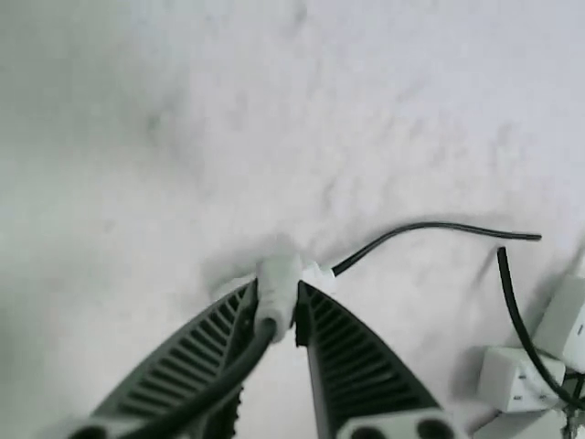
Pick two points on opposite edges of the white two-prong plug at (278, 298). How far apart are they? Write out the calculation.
Real span ≈ 1.2 cm
Opposite edges: (258, 297), (296, 299)
Span in the image = √((296 - 258)² + (299 - 297)²) = 38 px
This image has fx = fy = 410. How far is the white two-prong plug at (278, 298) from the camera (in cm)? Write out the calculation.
Depth = focal length × real span / span in the image = 410 × 1.2 / 38 = 12.9 cm
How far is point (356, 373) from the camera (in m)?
0.092
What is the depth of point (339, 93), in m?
0.209
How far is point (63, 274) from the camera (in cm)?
17.8
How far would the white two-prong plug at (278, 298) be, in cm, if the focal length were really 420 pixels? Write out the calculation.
Depth = focal length × real span / span in the image = 420 × 1.2 / 38 = 13.3 cm
